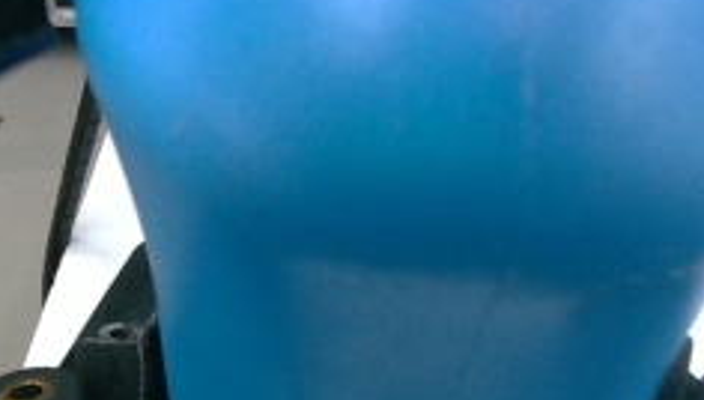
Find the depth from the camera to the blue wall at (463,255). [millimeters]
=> About 44 mm
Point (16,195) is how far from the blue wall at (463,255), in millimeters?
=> About 1576 mm
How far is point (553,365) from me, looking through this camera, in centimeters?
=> About 5.2 cm
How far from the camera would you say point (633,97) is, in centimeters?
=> About 4.1 cm
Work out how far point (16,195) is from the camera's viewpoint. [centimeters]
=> About 141.6 cm
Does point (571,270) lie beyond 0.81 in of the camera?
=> Yep
